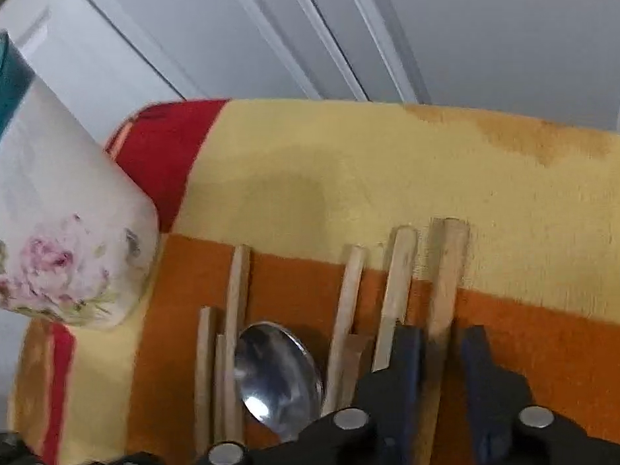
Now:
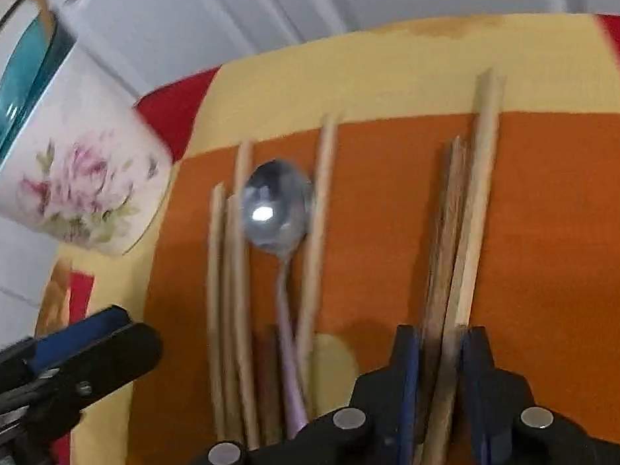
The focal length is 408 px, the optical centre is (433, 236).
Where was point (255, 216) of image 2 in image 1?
[251, 402]
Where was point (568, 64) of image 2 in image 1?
out of view
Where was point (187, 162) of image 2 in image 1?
[176, 241]
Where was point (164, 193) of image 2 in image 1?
[149, 274]
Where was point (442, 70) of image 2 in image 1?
[518, 217]
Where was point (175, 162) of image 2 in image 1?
[162, 232]
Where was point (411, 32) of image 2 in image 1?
[479, 131]
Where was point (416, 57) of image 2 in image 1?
[484, 180]
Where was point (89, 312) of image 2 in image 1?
[71, 379]
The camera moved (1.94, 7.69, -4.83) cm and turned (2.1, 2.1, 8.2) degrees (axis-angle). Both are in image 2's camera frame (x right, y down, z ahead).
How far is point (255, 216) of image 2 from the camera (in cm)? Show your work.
Match in image 1: (251, 402)
Lens distortion: too large to triangulate
Depth ≈ 16.3 cm
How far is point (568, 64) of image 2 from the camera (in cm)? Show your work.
Match in image 1: out of view, so can't triangulate
Depth ≈ 17.1 cm
